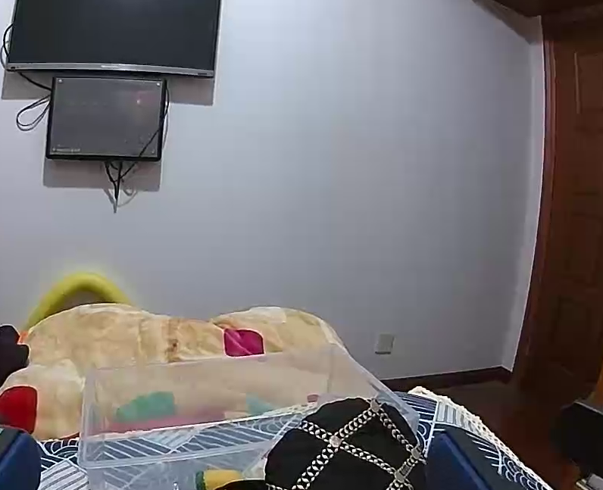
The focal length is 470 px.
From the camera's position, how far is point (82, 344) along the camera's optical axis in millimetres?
795

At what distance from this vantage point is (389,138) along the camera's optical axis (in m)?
1.948

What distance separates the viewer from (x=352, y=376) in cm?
44.2

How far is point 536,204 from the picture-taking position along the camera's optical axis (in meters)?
2.312

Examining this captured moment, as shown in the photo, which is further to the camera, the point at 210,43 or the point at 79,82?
the point at 210,43

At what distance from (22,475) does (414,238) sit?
6.775 ft

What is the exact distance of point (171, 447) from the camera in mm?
394

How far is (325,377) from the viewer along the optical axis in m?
0.491

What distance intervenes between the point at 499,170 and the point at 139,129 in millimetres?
1735

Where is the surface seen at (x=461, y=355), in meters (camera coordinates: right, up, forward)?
(0.856, -0.555, 2.306)

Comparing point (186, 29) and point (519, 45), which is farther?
point (519, 45)

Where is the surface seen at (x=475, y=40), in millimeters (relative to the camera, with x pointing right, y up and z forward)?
(901, 1045, 2093)

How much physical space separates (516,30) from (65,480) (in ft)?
9.025

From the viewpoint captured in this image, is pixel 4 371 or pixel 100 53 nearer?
pixel 4 371

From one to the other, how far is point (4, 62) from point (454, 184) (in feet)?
6.418

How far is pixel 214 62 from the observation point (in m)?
1.554

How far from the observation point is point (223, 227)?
5.635 feet

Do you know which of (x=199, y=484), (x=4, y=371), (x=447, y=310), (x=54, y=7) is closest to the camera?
(x=199, y=484)

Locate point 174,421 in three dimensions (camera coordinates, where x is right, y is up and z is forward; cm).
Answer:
(-12.6, -17.7, 43.2)

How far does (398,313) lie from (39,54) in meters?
1.808

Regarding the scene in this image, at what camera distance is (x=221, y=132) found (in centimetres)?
166.4

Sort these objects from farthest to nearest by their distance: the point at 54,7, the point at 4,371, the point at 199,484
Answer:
the point at 54,7 → the point at 4,371 → the point at 199,484

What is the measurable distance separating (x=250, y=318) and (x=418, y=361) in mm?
1444
